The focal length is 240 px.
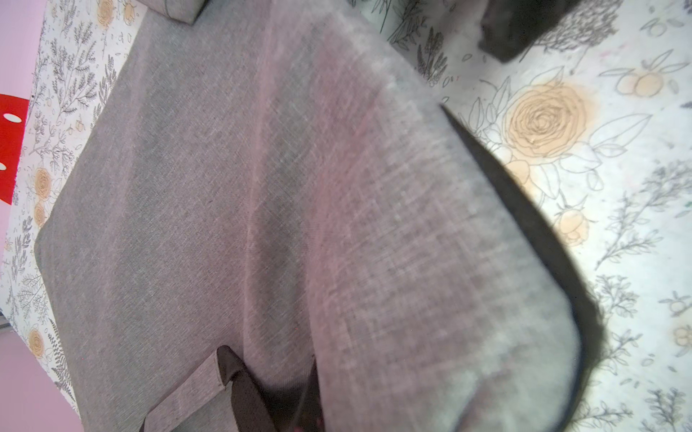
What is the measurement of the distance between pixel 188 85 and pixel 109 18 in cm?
21.7

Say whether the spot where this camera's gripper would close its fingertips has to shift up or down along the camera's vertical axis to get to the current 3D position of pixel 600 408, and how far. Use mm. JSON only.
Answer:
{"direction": "down", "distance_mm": 46}

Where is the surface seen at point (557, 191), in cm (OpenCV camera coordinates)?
(12.1, -1.6, 13.3)

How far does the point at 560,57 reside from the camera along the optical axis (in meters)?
0.13

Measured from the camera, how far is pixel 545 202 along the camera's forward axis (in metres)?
0.14

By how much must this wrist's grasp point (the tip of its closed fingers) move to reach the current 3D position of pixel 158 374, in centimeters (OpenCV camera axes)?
(-11.9, 4.4, 6.4)

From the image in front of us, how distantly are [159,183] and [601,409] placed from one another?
28.6 cm

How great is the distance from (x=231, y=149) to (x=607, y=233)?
0.657 feet

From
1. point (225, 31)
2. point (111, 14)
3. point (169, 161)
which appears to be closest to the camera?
point (225, 31)

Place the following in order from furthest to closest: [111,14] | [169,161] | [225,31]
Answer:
[111,14], [169,161], [225,31]

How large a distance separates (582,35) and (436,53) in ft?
0.23

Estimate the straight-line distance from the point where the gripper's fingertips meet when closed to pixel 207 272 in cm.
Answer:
8.5

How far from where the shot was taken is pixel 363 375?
61 millimetres

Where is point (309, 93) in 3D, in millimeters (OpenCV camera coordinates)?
(-10, -40, 79)

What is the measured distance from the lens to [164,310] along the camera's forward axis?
15.2 centimetres

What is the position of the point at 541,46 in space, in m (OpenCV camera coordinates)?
(0.110, -0.090, 0.131)

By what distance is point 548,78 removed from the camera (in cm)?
13.1

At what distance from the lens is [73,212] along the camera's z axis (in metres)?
0.25

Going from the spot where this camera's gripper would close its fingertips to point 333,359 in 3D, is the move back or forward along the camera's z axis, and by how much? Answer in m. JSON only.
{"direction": "back", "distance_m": 0.027}

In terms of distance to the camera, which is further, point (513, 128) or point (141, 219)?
point (141, 219)

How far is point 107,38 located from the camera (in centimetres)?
24.8

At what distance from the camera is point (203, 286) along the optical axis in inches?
5.31

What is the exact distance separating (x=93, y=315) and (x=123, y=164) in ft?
0.41

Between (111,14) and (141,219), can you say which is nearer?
(141,219)

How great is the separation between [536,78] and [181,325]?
243 mm

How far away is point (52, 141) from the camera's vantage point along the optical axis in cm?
29.5
